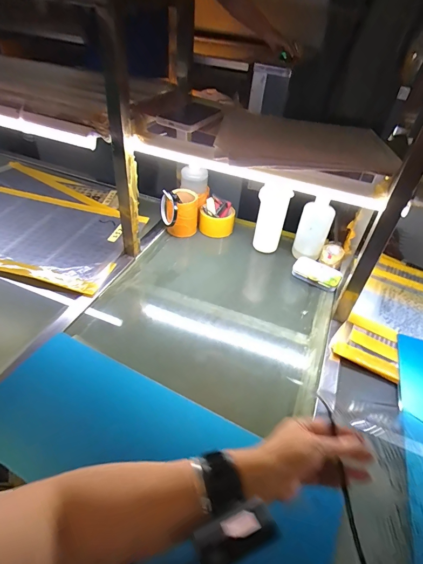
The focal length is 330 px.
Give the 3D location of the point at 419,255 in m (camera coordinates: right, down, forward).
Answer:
(1.116, -0.143, 1.763)

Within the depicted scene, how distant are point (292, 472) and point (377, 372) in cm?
33.7

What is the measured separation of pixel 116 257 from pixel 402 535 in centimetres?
67.9

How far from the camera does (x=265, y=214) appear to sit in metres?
0.810

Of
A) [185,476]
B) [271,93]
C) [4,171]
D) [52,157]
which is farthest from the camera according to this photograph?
[271,93]

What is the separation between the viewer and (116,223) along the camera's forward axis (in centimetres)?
85.7

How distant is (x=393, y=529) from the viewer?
34.6cm

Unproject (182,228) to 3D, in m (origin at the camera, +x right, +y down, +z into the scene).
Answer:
(-0.077, -0.141, 0.865)

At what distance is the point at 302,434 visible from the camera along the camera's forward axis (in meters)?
0.376

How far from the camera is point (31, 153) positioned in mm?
1128

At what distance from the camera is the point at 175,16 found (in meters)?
0.679

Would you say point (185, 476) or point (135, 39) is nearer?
point (185, 476)

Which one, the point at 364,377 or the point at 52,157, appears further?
the point at 52,157

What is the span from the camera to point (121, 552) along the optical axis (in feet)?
0.951

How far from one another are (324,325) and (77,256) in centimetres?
56.5

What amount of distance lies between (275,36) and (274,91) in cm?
28.7

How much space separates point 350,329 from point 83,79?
75.9cm

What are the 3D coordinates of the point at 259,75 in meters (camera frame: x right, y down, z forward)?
(0.209, -0.893, 1.422)

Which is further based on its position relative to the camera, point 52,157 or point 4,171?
point 52,157

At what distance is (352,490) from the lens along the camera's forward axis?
0.369m

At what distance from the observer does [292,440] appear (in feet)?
1.206

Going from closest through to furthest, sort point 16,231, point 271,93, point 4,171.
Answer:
point 16,231
point 4,171
point 271,93

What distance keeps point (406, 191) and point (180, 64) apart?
0.617 m
